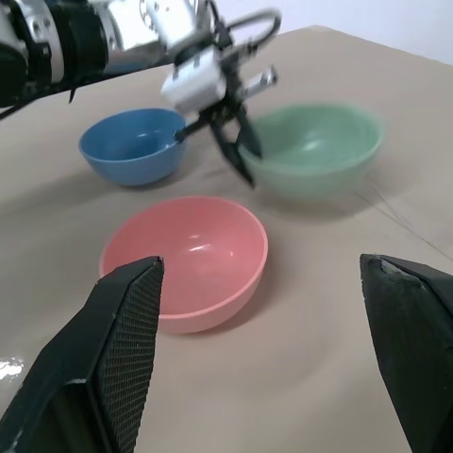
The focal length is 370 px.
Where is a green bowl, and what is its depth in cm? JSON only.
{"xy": [320, 148], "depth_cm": 41.0}
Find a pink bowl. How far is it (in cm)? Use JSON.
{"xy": [210, 243], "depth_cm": 35.8}
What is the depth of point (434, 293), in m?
0.070
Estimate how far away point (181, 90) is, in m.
0.307
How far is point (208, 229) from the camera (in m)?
0.357
